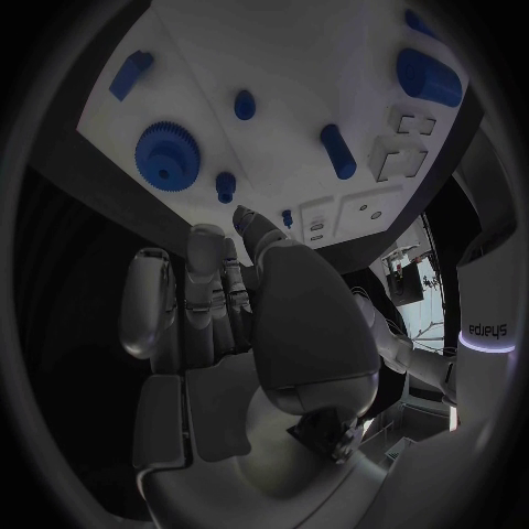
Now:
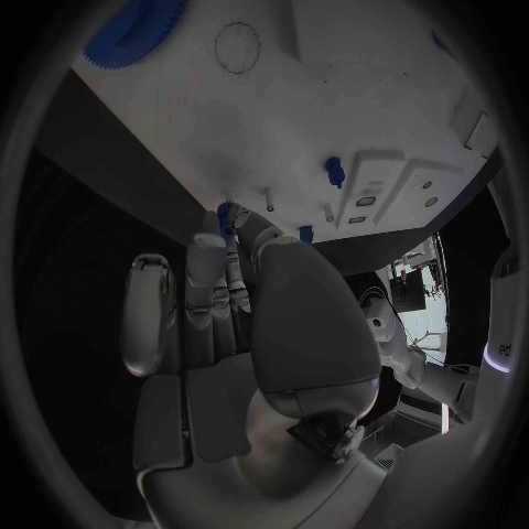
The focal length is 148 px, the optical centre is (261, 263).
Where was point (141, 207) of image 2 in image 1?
[172, 244]
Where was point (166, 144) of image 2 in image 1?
[193, 216]
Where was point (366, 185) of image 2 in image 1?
[311, 220]
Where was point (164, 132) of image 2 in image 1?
[192, 212]
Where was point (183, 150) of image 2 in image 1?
[202, 218]
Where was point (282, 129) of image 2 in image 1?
[252, 205]
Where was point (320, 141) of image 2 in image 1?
[274, 206]
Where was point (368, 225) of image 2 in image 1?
[330, 238]
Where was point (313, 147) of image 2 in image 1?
[271, 209]
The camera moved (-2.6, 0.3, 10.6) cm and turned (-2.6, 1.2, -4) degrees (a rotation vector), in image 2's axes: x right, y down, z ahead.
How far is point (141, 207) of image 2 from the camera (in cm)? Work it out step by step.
Match in image 1: (172, 244)
Lens distortion: too large to triangulate
Estimated depth ≈ 14.3 cm
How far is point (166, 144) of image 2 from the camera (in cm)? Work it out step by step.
Match in image 1: (193, 216)
Lens distortion: too large to triangulate
Estimated depth ≈ 8.5 cm
